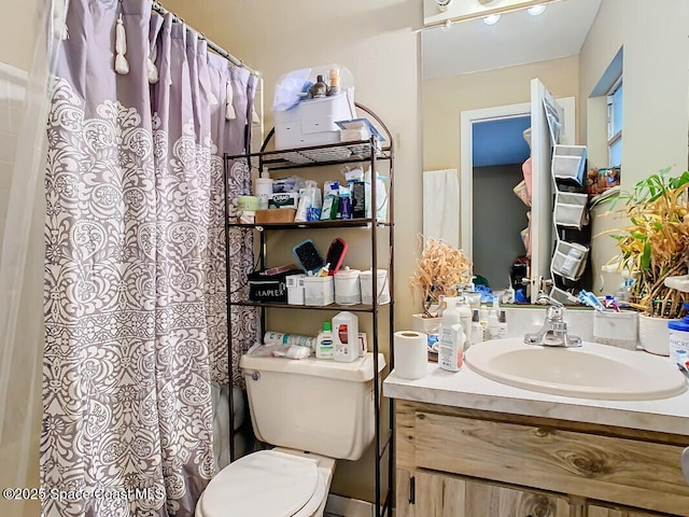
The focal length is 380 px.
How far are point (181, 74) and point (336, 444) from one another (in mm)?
1355

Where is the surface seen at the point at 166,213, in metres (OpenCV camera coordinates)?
(-0.56, -0.14, 1.19)

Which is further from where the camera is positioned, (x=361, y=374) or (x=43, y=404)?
(x=361, y=374)

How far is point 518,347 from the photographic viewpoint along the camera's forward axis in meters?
1.17

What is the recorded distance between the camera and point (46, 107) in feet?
2.90

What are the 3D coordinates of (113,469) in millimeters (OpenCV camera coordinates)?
(-641, 584, 1052)

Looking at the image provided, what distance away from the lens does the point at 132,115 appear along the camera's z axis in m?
1.09

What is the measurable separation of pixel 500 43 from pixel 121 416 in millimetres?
1730

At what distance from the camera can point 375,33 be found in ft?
4.81

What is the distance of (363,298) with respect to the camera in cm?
135

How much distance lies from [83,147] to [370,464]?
1.48 metres

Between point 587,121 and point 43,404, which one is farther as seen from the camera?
point 587,121

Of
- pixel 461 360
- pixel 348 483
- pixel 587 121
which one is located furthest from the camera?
pixel 348 483

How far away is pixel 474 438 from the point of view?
92 cm

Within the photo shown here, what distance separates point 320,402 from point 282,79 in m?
1.22

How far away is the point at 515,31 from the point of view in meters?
1.33

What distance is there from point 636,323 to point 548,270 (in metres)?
0.29

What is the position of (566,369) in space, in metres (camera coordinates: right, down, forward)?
(0.67, 0.34, 1.14)

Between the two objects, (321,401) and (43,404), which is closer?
(43,404)

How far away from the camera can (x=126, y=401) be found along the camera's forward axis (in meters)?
1.10

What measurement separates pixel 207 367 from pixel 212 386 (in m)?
0.22

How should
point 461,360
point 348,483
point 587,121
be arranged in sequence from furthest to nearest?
point 348,483 > point 587,121 > point 461,360

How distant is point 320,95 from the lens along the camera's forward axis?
1.31 meters
